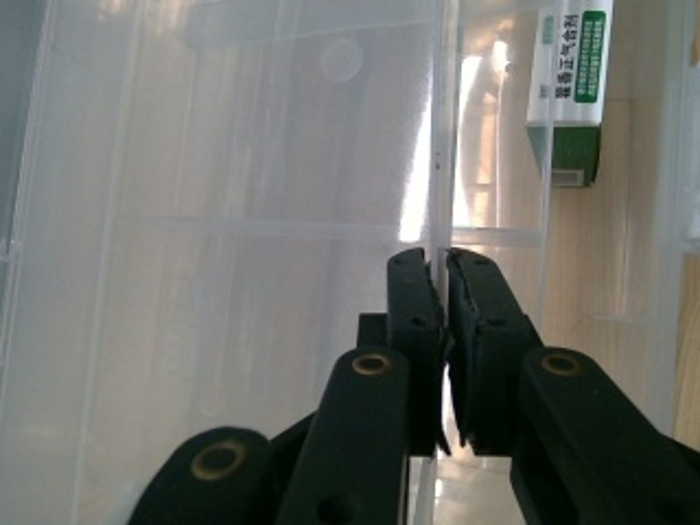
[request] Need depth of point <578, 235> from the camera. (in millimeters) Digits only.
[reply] 252
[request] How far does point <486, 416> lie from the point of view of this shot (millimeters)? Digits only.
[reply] 79
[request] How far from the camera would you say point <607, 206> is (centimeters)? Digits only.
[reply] 24.7
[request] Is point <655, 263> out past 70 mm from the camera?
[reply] yes
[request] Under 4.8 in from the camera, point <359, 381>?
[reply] yes
